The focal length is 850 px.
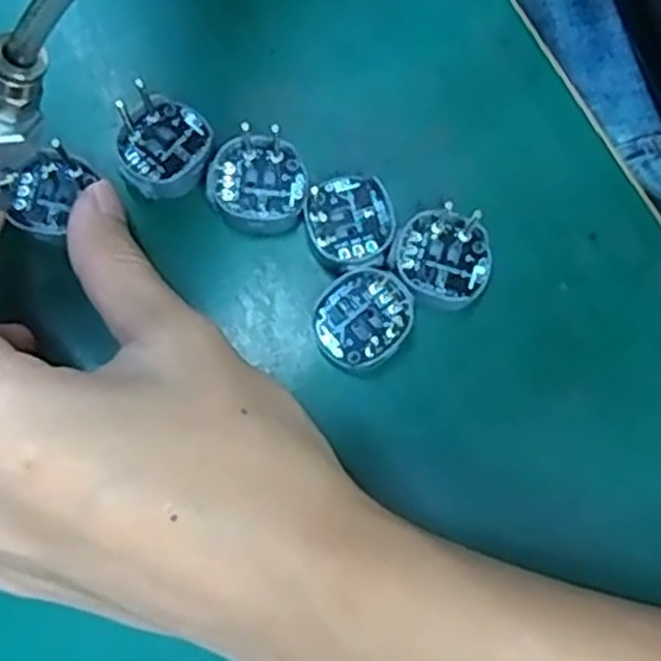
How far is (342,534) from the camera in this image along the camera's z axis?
0.185 m

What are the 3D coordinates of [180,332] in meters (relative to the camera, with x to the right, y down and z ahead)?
(-0.036, 0.000, 0.204)

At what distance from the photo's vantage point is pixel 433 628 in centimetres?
18.0

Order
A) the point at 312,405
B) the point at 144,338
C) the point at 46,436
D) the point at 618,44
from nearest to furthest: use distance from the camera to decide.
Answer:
the point at 46,436, the point at 144,338, the point at 312,405, the point at 618,44

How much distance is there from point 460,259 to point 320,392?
0.180 ft

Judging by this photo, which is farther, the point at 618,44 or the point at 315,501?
the point at 618,44

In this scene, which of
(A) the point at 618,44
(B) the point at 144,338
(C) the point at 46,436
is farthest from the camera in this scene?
(A) the point at 618,44

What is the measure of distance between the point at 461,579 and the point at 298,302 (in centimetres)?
9.7

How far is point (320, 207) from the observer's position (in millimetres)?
243

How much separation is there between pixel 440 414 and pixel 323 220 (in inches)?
2.54

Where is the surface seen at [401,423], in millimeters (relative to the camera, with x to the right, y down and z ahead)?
(20, 26, 240)

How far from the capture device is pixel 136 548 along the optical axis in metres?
0.180

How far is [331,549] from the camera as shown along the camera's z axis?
182 mm

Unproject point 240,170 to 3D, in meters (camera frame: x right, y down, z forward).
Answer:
(-0.026, -0.046, 0.245)

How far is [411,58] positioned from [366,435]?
11.6cm

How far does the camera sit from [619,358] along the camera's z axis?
0.797 ft

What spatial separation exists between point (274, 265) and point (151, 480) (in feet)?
0.299

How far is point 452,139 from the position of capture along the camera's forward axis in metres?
0.253

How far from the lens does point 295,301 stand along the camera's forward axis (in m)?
0.248

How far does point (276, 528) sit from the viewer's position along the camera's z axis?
0.182 meters

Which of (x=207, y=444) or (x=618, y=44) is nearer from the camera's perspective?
(x=207, y=444)

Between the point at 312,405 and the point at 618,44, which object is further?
the point at 618,44

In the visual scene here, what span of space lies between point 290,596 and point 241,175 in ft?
0.395
